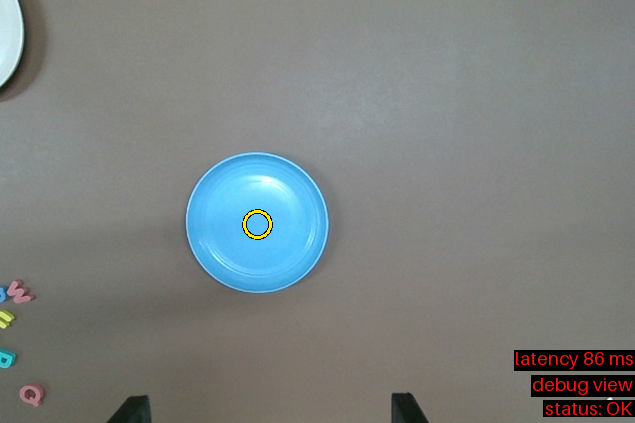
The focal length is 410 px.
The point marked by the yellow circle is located 0.439 m from the end effector's fingertips.
